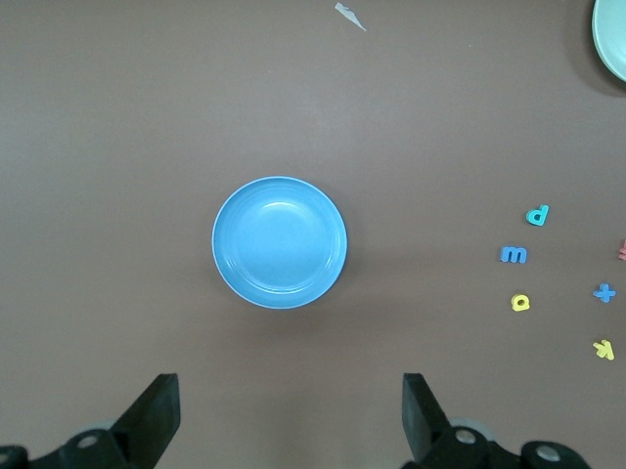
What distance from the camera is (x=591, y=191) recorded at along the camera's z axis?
1.846ft

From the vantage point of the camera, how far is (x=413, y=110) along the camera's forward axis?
0.548 meters

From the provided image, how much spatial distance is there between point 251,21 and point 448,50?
0.281 metres

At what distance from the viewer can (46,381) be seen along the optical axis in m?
0.621

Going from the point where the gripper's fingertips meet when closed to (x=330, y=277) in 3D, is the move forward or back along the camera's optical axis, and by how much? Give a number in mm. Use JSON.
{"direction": "forward", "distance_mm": 404}

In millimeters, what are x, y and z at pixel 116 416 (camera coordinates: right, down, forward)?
(-334, 299, 629)

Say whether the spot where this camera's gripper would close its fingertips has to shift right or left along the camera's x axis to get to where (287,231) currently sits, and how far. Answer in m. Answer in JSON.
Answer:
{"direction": "left", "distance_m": 0.033}

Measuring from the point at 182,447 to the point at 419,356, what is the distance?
0.427m

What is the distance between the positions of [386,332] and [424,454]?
495 millimetres

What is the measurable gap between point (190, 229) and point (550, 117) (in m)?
0.558

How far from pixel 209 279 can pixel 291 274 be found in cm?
13.0

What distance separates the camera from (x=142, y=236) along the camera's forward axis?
581 mm

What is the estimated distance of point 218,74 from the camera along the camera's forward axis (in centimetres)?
54.3

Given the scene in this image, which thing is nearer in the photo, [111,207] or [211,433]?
[111,207]

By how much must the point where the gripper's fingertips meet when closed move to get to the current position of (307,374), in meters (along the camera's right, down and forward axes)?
(-0.003, 0.158, 0.449)

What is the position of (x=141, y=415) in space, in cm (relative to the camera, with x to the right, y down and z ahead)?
(-5.5, 5.6, 11.8)

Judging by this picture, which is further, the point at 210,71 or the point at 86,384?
the point at 86,384

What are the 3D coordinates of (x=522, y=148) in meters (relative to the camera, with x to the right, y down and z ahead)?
(0.304, -0.134, 0.554)

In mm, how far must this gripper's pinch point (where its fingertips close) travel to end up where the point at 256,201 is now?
424

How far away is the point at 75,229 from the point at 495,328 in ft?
2.212

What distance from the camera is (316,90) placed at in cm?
54.5

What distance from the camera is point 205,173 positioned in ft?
1.854

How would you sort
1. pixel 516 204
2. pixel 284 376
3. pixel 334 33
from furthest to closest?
pixel 284 376 → pixel 516 204 → pixel 334 33

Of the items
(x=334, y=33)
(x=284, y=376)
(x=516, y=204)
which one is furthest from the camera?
(x=284, y=376)

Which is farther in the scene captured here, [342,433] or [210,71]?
[342,433]

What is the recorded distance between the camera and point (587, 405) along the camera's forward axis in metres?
0.616

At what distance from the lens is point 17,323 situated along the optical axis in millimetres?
606
